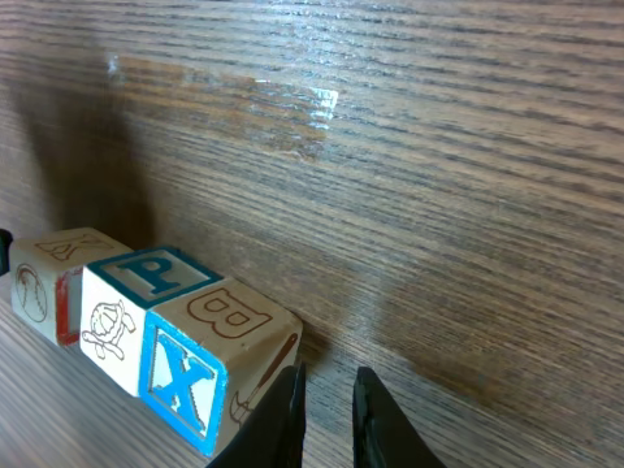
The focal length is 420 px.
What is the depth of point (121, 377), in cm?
11.8
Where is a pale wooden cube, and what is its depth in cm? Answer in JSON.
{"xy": [48, 259], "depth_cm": 13.8}
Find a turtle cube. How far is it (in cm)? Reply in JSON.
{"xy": [141, 280], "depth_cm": 11.9}
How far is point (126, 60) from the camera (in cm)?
13.7
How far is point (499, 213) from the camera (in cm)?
8.6
